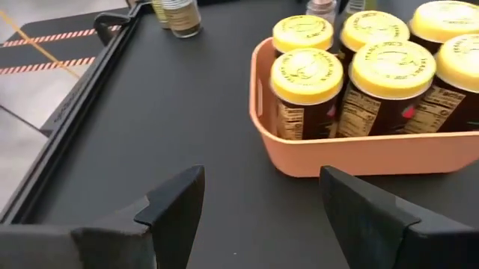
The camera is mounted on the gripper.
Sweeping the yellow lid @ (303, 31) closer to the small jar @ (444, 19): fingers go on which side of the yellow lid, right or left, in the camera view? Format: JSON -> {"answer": "left"}
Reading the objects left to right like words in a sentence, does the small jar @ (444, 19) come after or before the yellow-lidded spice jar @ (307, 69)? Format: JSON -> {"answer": "after"}
